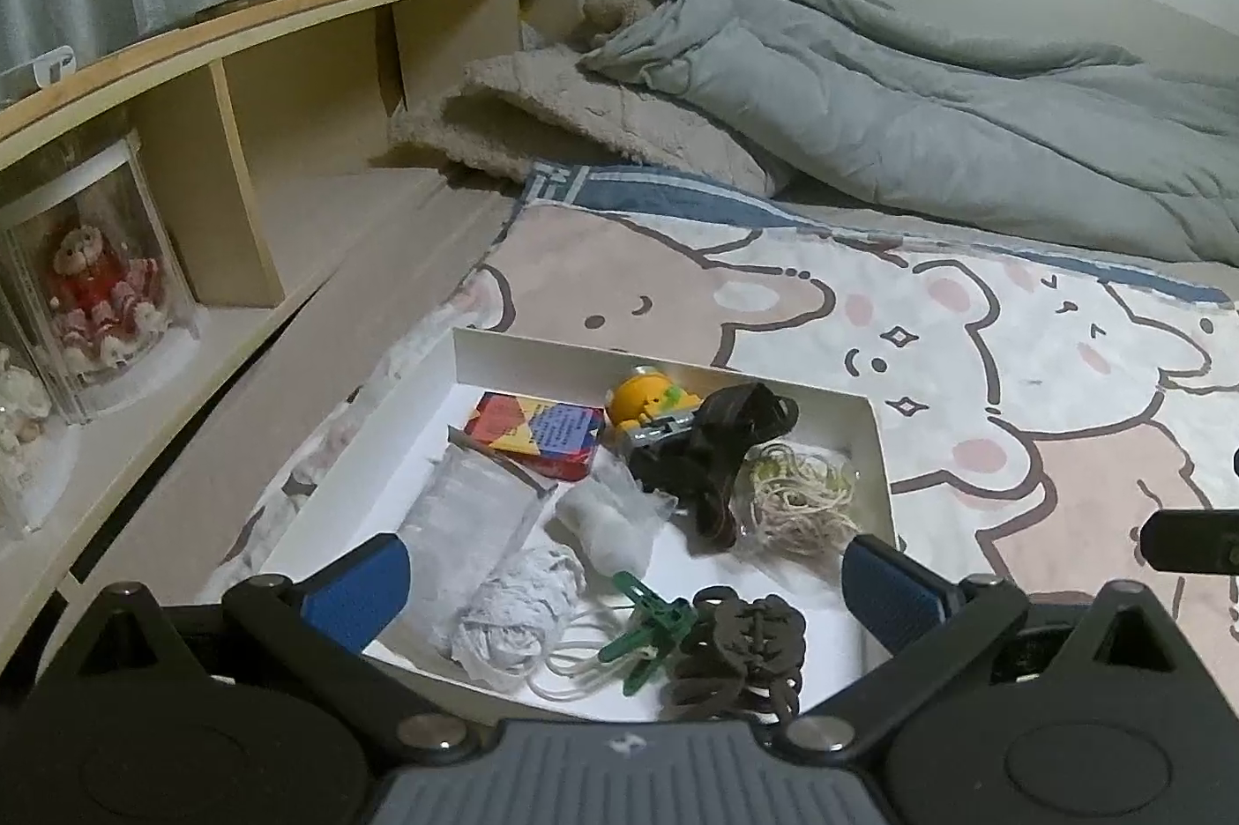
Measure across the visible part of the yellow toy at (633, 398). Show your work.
Physical span: about 5.2 cm
Edge pixels: (605, 409), (676, 384)
Span in the image = sqrt((676 - 605)^2 + (409 - 384)^2) = 75 px
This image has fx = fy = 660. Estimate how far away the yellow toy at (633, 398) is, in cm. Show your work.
Depth = focal length * physical span / span in the image = 660 * 5.2 / 75 = 45.8 cm
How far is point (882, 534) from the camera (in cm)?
36.4
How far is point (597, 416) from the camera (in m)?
0.458
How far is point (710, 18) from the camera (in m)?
0.757
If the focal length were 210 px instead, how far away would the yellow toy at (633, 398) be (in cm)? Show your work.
Depth = focal length * physical span / span in the image = 210 * 5.2 / 75 = 14.6 cm
